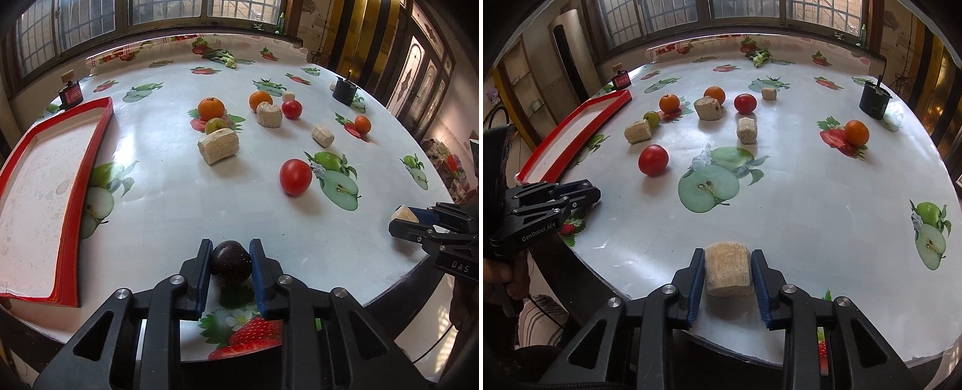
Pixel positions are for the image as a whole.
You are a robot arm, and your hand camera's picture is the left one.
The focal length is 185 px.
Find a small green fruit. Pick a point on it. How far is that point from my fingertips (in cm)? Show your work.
Where the fingertips would meet: pixel (230, 244), depth ≈ 13.1 cm
Small green fruit: pixel (216, 125), depth ≈ 19.0 cm
Ahead = object depth − fingertip depth = 19.0 − 13.1 = 5.9 cm
Right of the fingertips ≈ -1.5 cm
Down from the fingertips ≈ -11.3 cm
Straight-line distance = √(ahead² + right² + down²) = √(5.9² + (-1.5)² + (-11.3)²) = 12.8 cm
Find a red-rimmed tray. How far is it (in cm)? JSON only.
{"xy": [89, 167], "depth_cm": 14.9}
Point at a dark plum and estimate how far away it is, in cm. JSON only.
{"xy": [232, 265], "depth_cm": 10.6}
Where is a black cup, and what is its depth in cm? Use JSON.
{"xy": [344, 89], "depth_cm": 34.6}
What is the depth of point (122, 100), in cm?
27.5
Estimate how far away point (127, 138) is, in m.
0.204
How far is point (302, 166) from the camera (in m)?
0.157
